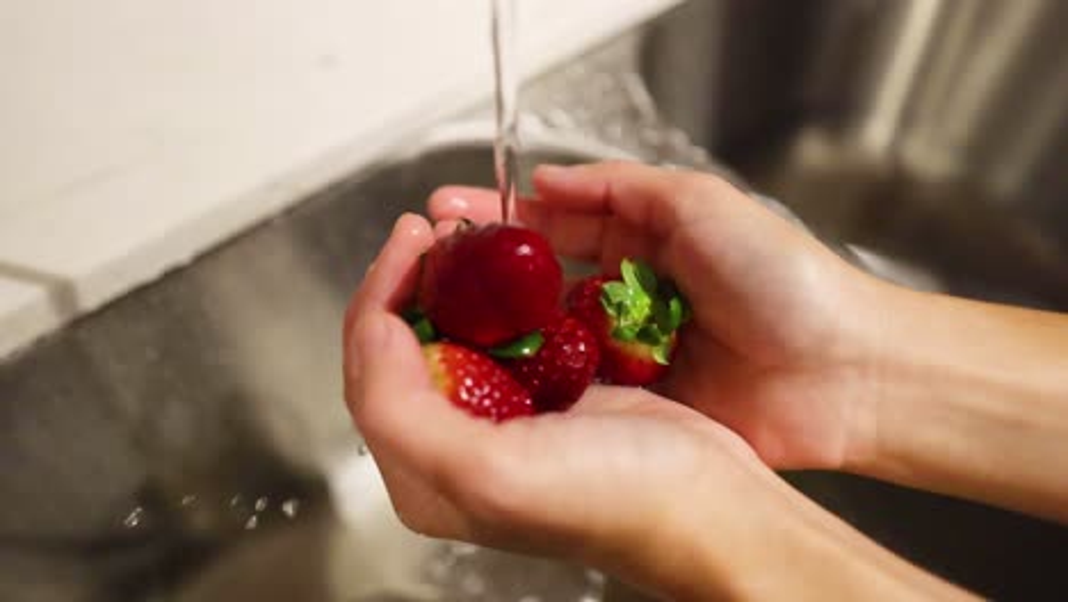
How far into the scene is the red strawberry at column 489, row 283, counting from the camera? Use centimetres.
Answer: 38.8 cm.
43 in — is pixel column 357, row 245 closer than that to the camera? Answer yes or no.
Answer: Yes.
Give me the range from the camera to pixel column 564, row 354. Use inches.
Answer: 16.1 in.
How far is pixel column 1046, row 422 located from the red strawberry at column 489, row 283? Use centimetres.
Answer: 17.1 cm.
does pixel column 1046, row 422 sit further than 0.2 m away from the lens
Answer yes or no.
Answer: Yes.
